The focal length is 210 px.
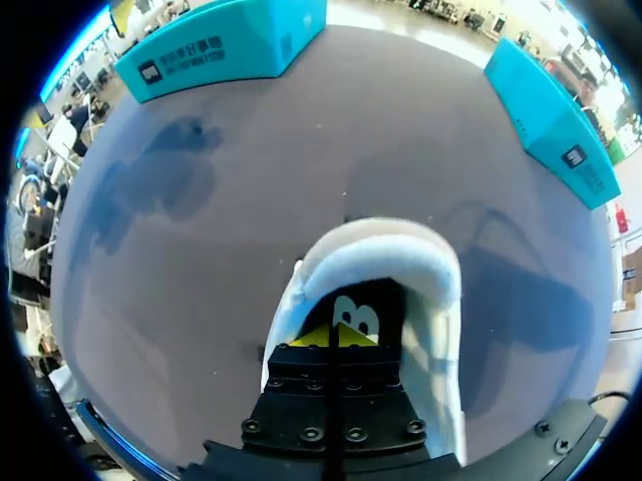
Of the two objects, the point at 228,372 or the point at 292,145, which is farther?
the point at 292,145

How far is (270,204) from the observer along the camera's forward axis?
6.92 inches

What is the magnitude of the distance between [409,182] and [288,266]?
0.441ft

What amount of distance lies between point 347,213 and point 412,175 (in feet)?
0.258

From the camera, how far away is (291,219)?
0.569ft

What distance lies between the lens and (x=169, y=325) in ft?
0.480

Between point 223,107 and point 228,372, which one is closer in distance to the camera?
point 228,372

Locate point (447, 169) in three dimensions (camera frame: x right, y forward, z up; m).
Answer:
(0.122, 0.194, 0.083)

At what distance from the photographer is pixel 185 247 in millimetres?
164

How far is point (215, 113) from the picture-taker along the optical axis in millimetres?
203

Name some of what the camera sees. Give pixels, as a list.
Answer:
- shoe (436, 301)
- floppy insole (387, 301)

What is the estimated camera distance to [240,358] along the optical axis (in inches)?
5.71

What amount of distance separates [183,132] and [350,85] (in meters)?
0.232

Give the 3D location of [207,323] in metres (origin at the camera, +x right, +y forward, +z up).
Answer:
(-0.111, 0.150, -0.066)

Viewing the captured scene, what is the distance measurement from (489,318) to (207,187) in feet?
1.014

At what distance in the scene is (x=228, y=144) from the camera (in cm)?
19.1

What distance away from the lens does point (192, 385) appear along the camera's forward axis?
0.134 meters
